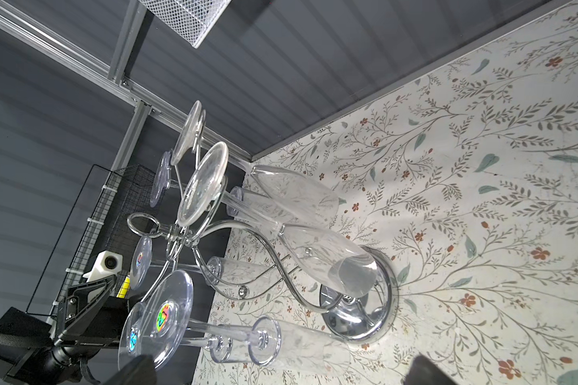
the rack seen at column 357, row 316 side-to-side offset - Right 0.128 m.
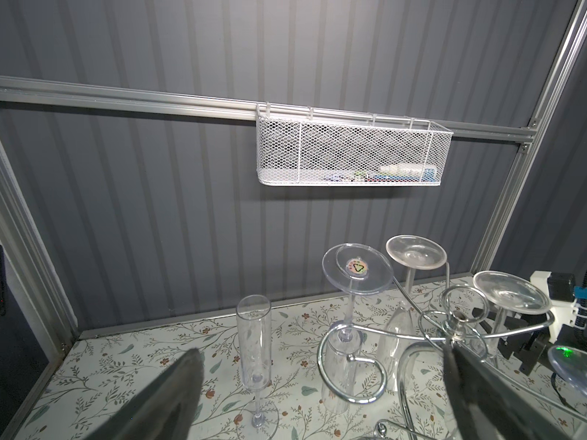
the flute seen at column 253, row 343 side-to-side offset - Left 0.095 m.
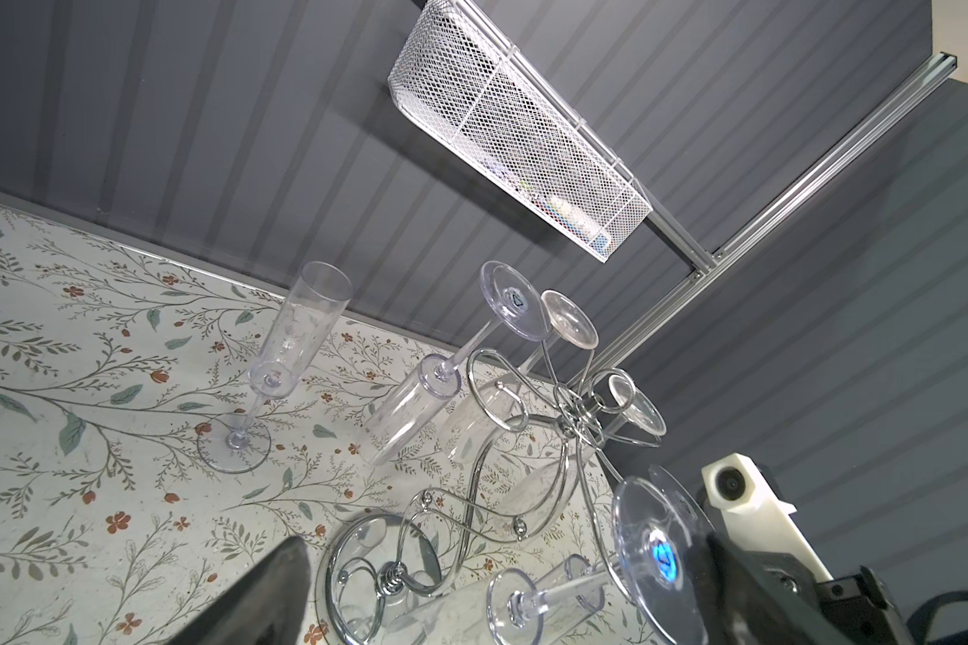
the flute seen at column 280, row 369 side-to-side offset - Left 0.206 m.
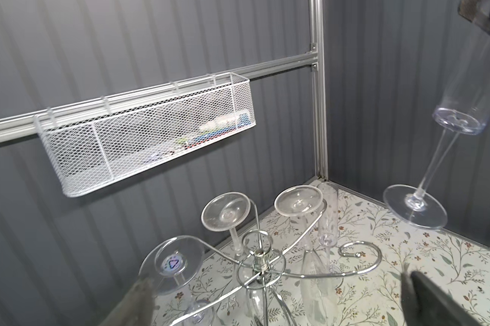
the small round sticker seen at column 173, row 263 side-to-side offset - Left 0.116 m.
